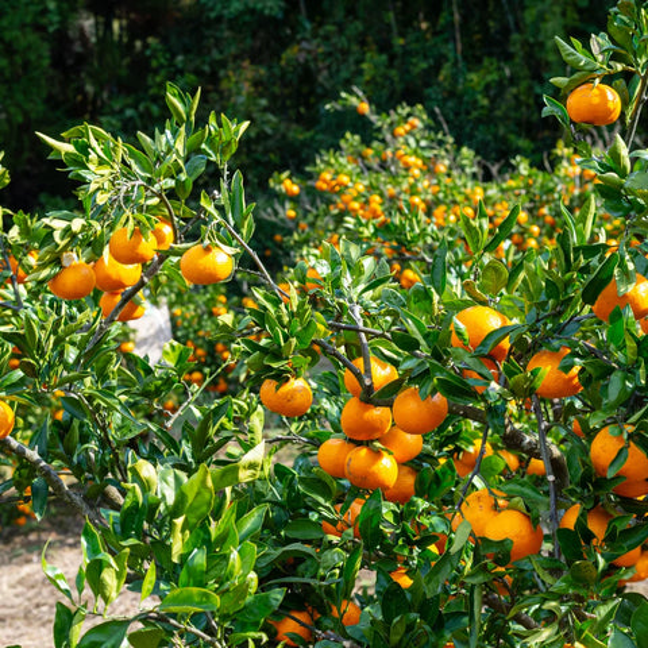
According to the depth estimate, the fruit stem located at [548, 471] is 1.27 meters from the camera.
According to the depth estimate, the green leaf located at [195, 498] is 1.16 meters from the camera.
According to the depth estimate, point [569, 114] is 1.60 meters from the camera.
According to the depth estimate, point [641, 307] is 1.29 meters from the camera.
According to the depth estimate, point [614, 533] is 1.27 meters from the camera.
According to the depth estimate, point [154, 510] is 1.20 meters from the camera.
